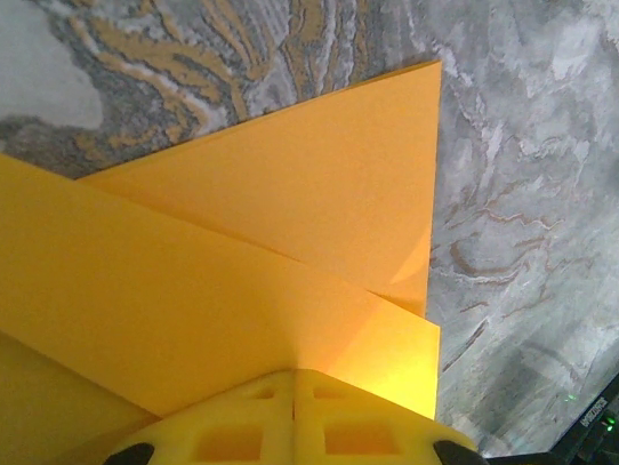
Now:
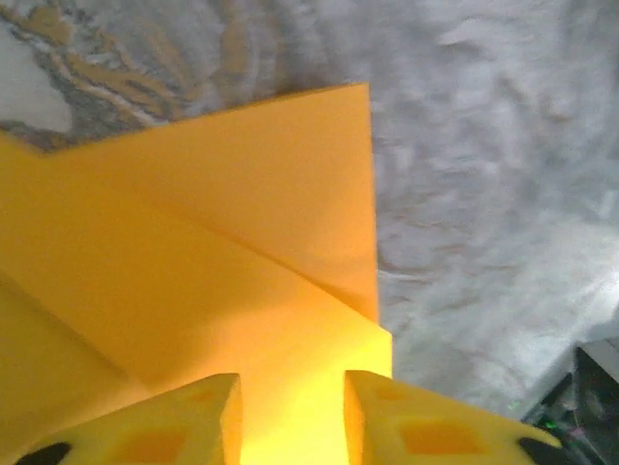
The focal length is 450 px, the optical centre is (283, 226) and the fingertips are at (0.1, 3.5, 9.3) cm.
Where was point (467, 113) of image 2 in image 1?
[563, 84]
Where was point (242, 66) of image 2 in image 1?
[317, 31]
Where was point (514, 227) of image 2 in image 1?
[595, 215]
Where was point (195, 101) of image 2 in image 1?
[260, 80]
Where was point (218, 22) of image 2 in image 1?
out of view
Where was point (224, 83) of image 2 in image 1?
[295, 55]
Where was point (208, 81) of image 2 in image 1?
[275, 53]
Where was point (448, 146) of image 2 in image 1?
[539, 125]
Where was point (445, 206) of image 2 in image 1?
[530, 195]
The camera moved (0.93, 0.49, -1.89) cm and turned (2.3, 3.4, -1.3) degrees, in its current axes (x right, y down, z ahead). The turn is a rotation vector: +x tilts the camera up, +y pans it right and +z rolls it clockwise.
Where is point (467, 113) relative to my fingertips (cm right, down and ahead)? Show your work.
Match in image 1: (563, 84)
Lens distortion: small
Corrected for the turn = (563, 84) rotated by (-2.3, -3.4, 1.3) degrees = (527, 114)
Parallax in x = 527 - 467 = 60 px
Pixels from centre = 527 - 283 = 244 px
Depth = (focal length · move right - pixels from centre · move ahead) / parallax = (450 · 0.93 - 244 · (-1.89)) / 60 = (418.5 - (-461.16)) / 60 = 879.66 / 60 = 14.7 cm
Right of the camera = (x - centre x) · depth / focal length = (467 - 283) · 14.7 / 450 = 6.0 cm
Down from the camera = (y - centre y) · depth / focal length = (113 - 226) · 14.7 / 450 = -3.7 cm
From the fingertips = (right, down, depth) - fingertips = (6.0, -3.7, 14.7) - (0.1, 3.5, 9.3) = (5.9, -7.2, 5.4) cm
If I closed now, would that point be between the fingertips? no
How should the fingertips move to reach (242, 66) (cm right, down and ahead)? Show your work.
Match in image 1: (317, 31)
Lens distortion: small
Corrected for the turn = (317, 31) rotated by (-2.3, -3.4, 1.3) degrees = (294, 53)
Parallax in x = 294 - 242 = 52 px
Pixels from centre = 294 - 283 = 11 px
Depth = (focal length · move right - pixels from centre · move ahead) / parallax = (450 · 0.93 - 11 · (-1.89)) / 52 = (418.5 - (-20.79)) / 52 = 439.29 / 52 = 8.4 cm
Right of the camera = (x - centre x) · depth / focal length = (242 - 283) · 8.4 / 450 = -0.8 cm
Down from the camera = (y - centre y) · depth / focal length = (66 - 226) · 8.4 / 450 = -3.0 cm
From the fingertips = (right, down, depth) - fingertips = (-0.8, -3.0, 8.4) - (0.1, 3.5, 9.3) = (-0.9, -6.5, -0.9) cm
If I closed now, would that point be between the fingertips? no
